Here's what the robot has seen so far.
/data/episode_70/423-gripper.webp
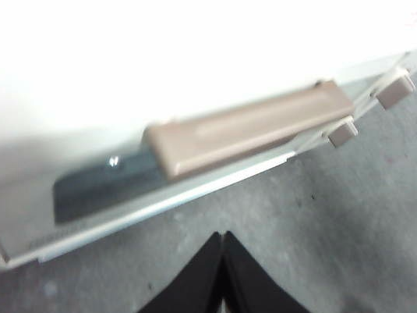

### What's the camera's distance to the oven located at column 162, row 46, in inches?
6.5 inches.

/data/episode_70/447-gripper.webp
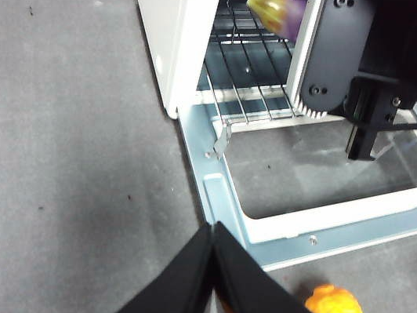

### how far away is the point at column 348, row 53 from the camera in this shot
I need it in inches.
7.3 inches.

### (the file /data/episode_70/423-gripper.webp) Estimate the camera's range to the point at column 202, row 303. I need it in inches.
3.3 inches.

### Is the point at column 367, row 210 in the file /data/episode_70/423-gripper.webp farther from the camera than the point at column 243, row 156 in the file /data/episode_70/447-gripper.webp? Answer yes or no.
Yes.

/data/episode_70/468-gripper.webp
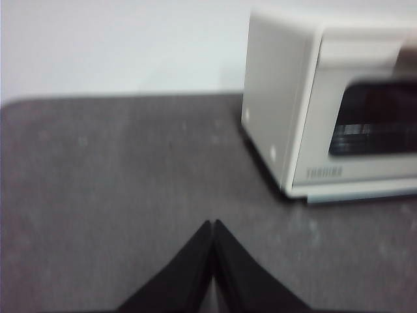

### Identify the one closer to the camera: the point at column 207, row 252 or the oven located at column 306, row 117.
The point at column 207, row 252.

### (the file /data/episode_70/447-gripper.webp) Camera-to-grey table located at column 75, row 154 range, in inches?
13.5 inches.

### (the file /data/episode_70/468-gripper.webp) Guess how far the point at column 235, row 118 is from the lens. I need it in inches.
23.5 inches.

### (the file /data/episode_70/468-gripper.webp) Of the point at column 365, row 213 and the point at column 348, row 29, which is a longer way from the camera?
The point at column 365, row 213.

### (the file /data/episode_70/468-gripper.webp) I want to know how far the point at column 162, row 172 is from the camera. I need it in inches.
16.5 inches.

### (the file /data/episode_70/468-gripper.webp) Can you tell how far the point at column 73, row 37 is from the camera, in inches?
25.2 inches.

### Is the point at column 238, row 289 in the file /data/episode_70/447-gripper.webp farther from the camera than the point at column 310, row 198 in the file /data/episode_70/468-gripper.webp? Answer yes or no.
No.

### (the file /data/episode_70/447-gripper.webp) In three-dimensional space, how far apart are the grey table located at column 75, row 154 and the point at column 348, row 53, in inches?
10.3 inches.

